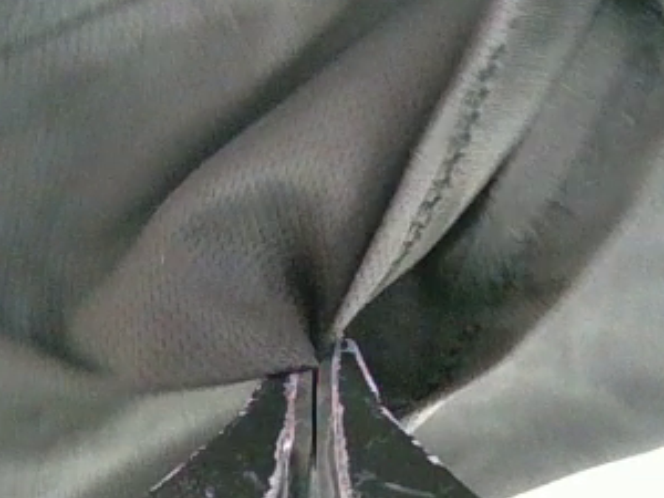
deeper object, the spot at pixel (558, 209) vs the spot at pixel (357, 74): spot at pixel (558, 209)
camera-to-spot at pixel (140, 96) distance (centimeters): 13.3
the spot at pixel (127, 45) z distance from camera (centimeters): 13.0
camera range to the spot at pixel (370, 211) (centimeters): 13.7
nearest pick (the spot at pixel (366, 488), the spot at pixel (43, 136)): spot at pixel (366, 488)
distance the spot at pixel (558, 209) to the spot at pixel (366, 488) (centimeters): 9.2
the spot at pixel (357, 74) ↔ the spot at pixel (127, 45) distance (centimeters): 3.5
